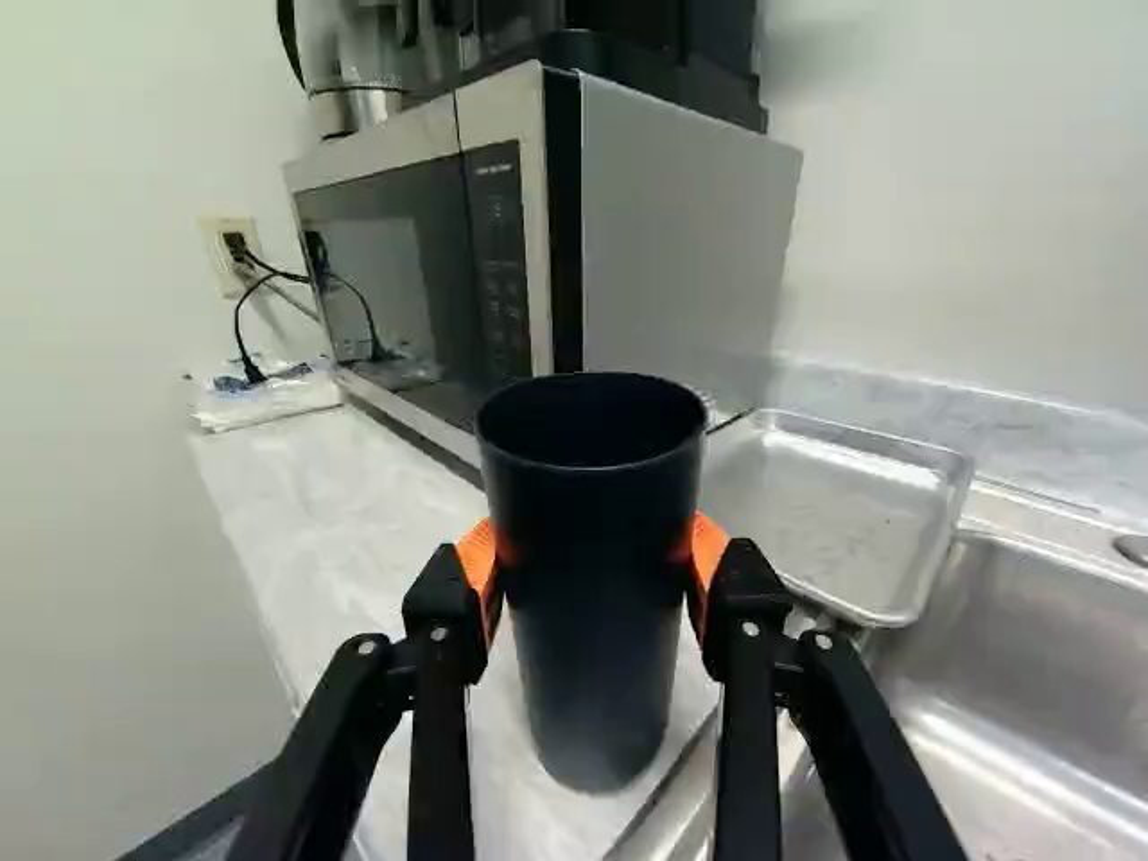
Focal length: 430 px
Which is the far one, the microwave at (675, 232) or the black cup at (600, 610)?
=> I think the microwave.
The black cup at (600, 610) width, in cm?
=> Approximately 6.2 centimeters.
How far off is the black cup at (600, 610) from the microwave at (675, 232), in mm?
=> It comes to 314 millimeters.
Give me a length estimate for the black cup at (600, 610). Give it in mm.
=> 177 millimeters, roughly.
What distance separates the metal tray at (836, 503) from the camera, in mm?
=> The metal tray at (836, 503) sits about 432 millimeters away.
